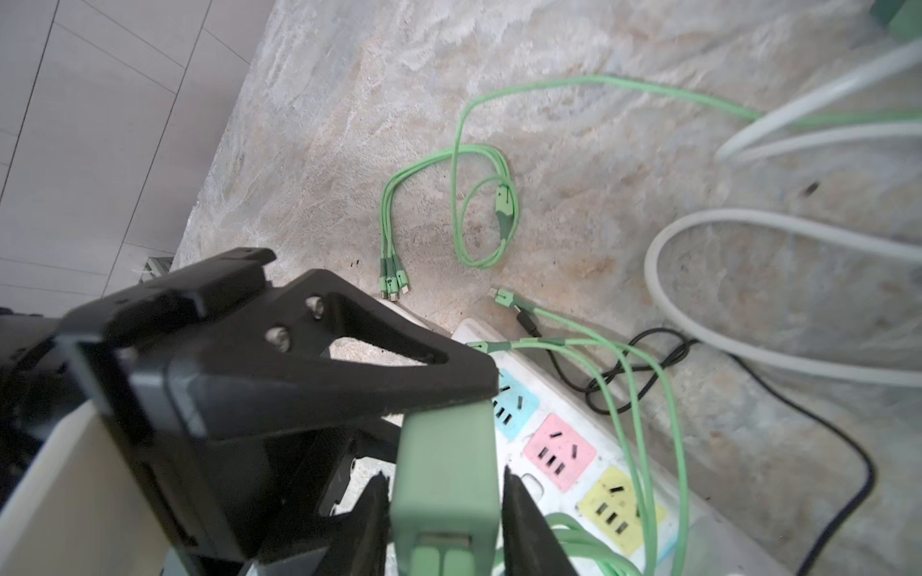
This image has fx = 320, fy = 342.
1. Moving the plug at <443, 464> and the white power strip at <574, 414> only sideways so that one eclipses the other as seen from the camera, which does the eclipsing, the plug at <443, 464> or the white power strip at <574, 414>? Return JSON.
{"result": "the plug"}
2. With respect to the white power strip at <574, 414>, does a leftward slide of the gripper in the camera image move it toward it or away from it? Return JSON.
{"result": "away from it"}
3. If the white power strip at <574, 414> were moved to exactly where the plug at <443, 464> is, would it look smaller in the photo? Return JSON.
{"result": "no"}
